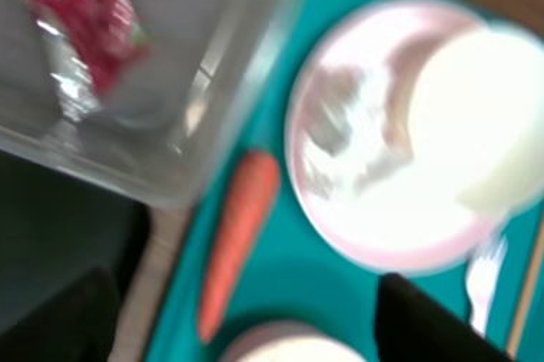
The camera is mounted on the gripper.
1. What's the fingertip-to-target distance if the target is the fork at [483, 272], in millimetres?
Roughly 324 mm.
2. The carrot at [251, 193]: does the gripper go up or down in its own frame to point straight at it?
Move the gripper down.
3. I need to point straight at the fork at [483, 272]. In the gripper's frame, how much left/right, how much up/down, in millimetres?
The gripper should go 180 mm right and 184 mm down.
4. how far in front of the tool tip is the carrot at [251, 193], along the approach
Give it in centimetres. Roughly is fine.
17 cm or so.
